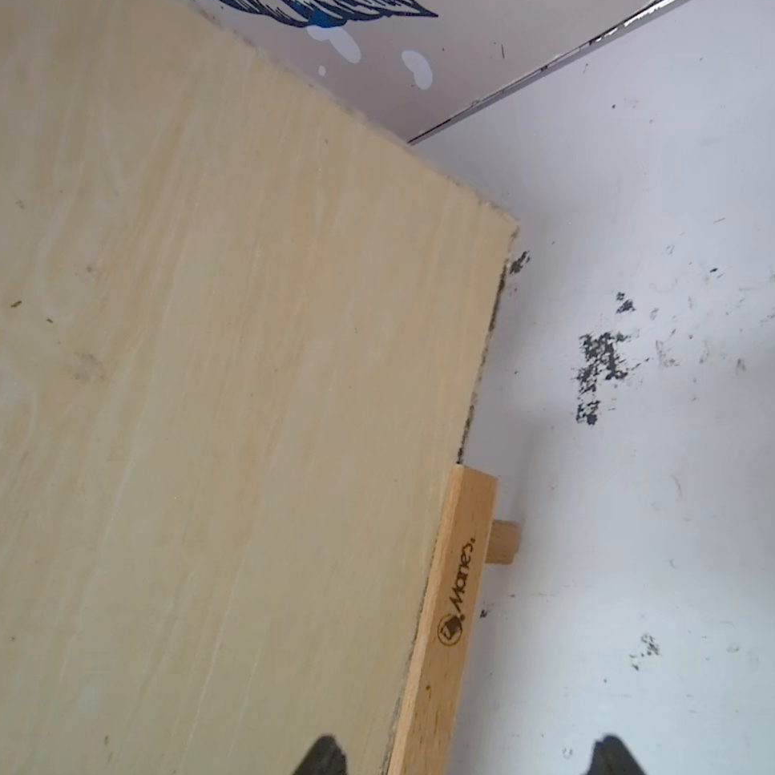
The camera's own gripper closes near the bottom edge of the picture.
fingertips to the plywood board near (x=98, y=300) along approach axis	10.0 cm
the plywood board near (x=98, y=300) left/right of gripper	Left
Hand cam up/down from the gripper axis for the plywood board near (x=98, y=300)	Up
